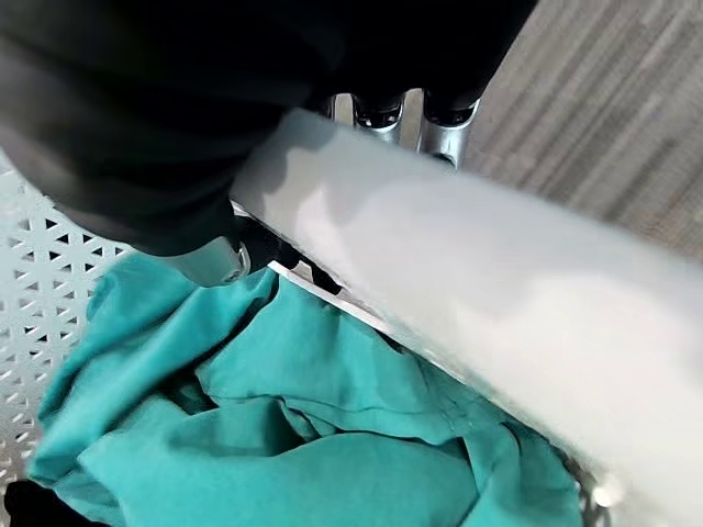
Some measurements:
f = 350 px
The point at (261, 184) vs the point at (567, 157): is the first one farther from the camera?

no

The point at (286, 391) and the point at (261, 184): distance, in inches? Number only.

3.1

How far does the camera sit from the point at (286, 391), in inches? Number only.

4.9

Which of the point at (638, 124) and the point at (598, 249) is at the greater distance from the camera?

point at (638, 124)

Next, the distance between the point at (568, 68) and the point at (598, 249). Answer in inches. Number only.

40.6

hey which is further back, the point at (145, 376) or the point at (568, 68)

point at (568, 68)

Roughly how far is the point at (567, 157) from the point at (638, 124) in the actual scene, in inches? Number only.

5.0

